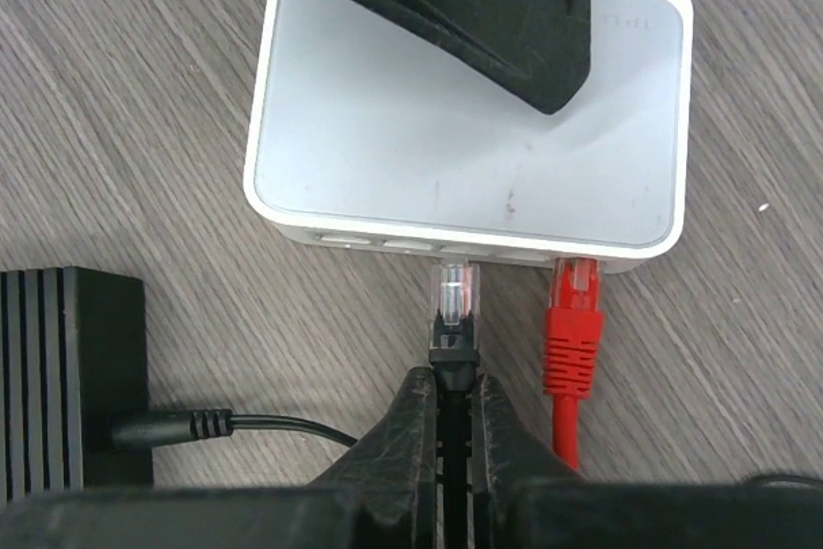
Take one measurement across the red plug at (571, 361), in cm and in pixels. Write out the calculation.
Real span ≈ 1.2 cm
Edge pixels: (544, 357), (595, 365)
Span in the image = √((595 - 544)² + (365 - 357)²) = 52 px
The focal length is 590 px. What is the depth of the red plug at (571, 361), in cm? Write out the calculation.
Depth = focal length · real span / span in the image = 590 · 1.2 / 52 = 13.6 cm
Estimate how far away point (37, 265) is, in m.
0.151
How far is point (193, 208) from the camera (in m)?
0.155
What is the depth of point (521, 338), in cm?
15.7
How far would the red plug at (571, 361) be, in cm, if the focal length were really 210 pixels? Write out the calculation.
Depth = focal length · real span / span in the image = 210 · 1.2 / 52 = 4.8 cm
